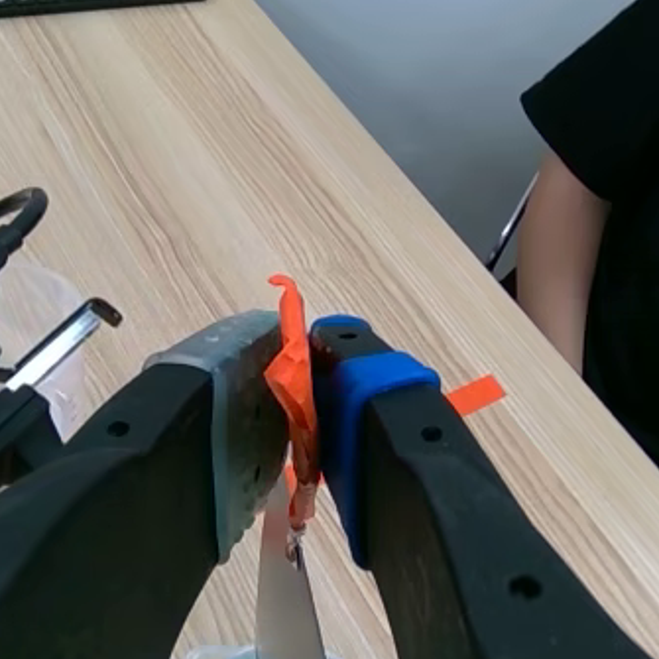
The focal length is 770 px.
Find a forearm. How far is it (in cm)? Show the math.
Location: (563, 227)
Endpoints: (519, 254), (594, 267)
Apparent span = √((594 - 519)² + (267 - 254)²) = 76 px
Actual span ≈ 7.4 cm
Distance from the camera = focal length × actual span / apparent span = 770 × 7.4 / 76 = 75.0 cm
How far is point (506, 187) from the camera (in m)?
1.065
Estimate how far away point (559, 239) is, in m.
0.753
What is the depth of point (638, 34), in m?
0.683
